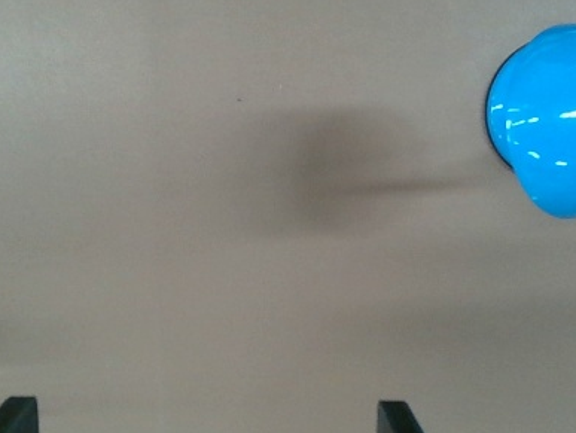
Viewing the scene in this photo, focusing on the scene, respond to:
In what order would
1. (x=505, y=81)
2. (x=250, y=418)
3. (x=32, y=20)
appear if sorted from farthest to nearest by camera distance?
(x=250, y=418) > (x=505, y=81) > (x=32, y=20)

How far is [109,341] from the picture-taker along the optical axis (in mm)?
583

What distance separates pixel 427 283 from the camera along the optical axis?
0.60m

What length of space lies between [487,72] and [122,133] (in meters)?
0.36

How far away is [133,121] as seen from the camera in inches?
21.59

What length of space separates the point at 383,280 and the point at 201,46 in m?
0.29

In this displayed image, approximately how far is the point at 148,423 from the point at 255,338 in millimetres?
146

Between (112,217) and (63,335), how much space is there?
0.13 meters

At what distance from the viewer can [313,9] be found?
543mm

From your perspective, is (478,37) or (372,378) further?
(372,378)

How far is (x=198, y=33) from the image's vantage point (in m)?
0.54

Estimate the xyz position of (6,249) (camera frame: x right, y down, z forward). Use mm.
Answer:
(-282, 33, 560)

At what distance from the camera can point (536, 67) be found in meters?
0.34

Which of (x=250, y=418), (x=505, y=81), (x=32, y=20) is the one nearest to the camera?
(x=32, y=20)

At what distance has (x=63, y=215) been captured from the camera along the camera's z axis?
558 millimetres

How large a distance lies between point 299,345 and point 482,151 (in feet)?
0.88

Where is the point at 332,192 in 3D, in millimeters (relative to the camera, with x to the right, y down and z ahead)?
(43, -24, 573)

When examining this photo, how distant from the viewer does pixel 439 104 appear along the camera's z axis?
56.7 cm

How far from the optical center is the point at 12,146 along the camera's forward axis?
54.4 cm

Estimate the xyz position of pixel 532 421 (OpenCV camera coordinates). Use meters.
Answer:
(0.257, 0.217, 0.628)

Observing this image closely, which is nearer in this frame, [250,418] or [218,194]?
[218,194]

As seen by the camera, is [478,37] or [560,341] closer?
[478,37]

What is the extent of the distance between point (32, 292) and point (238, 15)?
0.34 m
